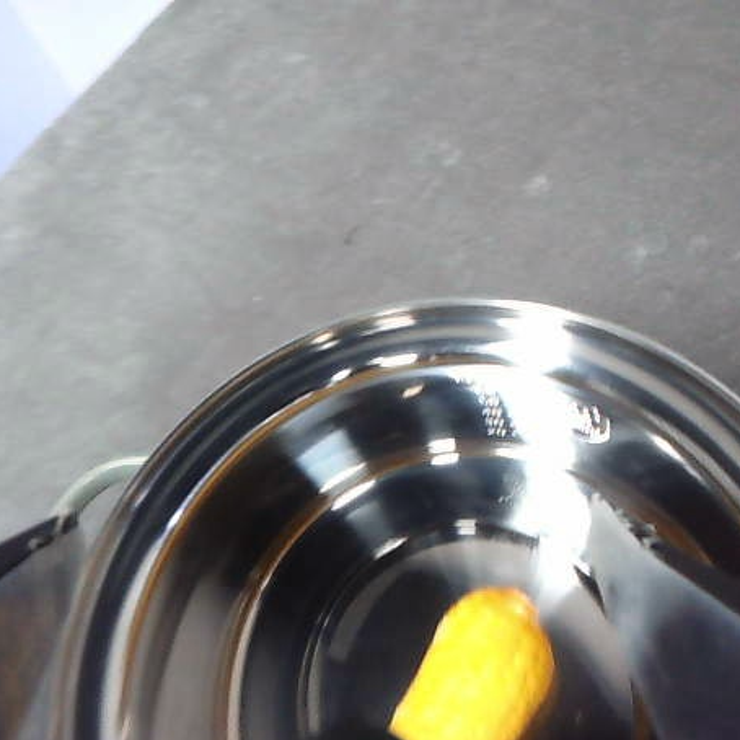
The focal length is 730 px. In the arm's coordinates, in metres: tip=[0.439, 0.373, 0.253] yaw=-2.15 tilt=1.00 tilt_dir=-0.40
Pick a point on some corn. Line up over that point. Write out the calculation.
Corn: pixel (475, 685)
Where the gripper would land: (449, 695)
Offset right in the image ≈ 0.009 m
Offset up in the image ≈ 0.003 m
Image right, in the arm's axes = (cos(yaw), sin(yaw)) = (cos(-2.15), sin(-2.15)) = (-0.547, -0.837)
Image up, in the arm's axes = (-sin(yaw), cos(yaw)) = (0.837, -0.547)
Move = offset right · image right + offset up · image up = 0.009 · (-0.547, -0.837) + 0.003 · (0.837, -0.547) = (-0.002, -0.009) m
Goal = tip + move = (0.439, 0.373) + (-0.002, -0.009) = (0.437, 0.364) m
Length of the move = √((-0.002)² + (-0.009)²) = 0.009 m
Lined up to begin with (within 0.02 m)? 0.009 < 0.02, so yes
